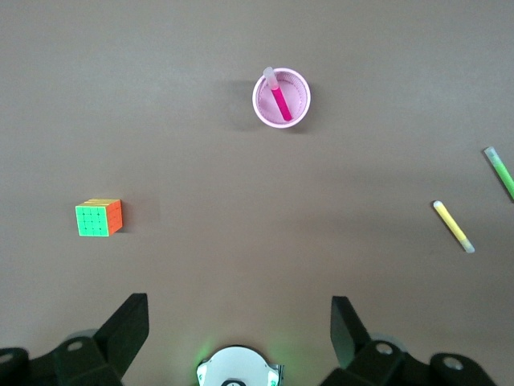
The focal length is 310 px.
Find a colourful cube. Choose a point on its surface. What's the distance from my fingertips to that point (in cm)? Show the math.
Where the fingertips would meet: at (239, 314), depth ≈ 16.4 cm
Colourful cube: at (99, 216), depth ≈ 58.6 cm
Forward = object depth - fingertip depth = 58.6 - 16.4 = 42.2 cm
Right of the fingertips ≈ -29.3 cm
Down from the fingertips ≈ -2.4 cm
Distance = √(forward² + right² + down²) = √(42.2² + (-29.3)² + (-2.4)²) = 51.4 cm
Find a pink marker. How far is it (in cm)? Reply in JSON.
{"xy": [271, 80], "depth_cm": 47.3}
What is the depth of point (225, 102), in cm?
58.2
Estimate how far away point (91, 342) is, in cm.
10.7
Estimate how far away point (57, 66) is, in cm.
57.7
